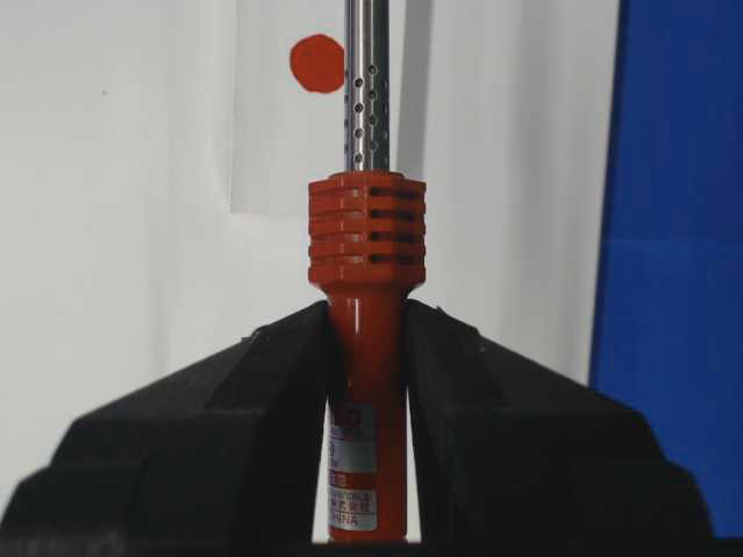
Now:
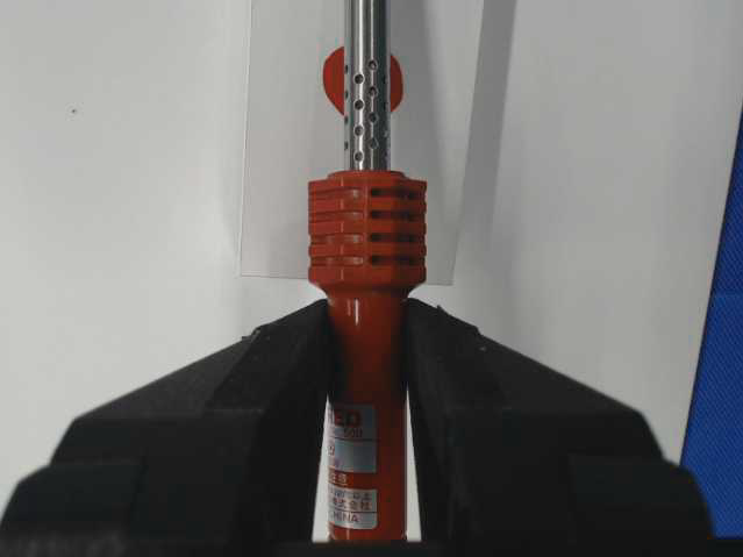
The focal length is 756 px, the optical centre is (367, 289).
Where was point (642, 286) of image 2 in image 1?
[546, 228]
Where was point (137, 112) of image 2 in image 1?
[151, 93]
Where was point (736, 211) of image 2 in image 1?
[620, 171]
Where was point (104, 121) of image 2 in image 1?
[126, 100]
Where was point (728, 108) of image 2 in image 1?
[604, 88]
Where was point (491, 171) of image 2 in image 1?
[422, 137]
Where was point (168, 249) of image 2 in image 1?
[174, 199]
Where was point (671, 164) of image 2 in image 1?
[562, 132]
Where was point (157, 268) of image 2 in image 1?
[166, 213]
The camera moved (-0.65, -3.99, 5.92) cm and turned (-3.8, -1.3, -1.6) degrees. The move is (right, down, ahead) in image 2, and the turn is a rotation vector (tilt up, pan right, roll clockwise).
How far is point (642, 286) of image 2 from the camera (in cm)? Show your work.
In image 1: (546, 228)
Lens distortion: small
With the camera's turn undone = (546, 228) rotated by (3.8, 1.3, 1.6) degrees = (568, 182)
Shift in y = 182 - 286 = -104 px
Pixels from centre = 182 - 289 = -107 px
Depth = (focal length * move down - pixels from centre * move ahead) / shift = (756 * (-3.99) - (-107) * 5.92) / (-104) = (-3016.44 - (-633.44)) / (-104) = -2383 / (-104) = 22.9 cm
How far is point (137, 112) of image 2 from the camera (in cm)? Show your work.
In image 1: (151, 93)
Lens distortion: small
With the camera's turn undone = (151, 93) rotated by (3.8, 1.3, 1.6) degrees = (172, 34)
Shift in y = 34 - 112 = -78 px
Pixels from centre = 34 - 289 = -255 px
Depth = (focal length * move down - pixels from centre * move ahead) / shift = (756 * (-3.99) - (-255) * 5.92) / (-78) = (-3016.44 - (-1509.6)) / (-78) = -1506.84 / (-78) = 19.3 cm
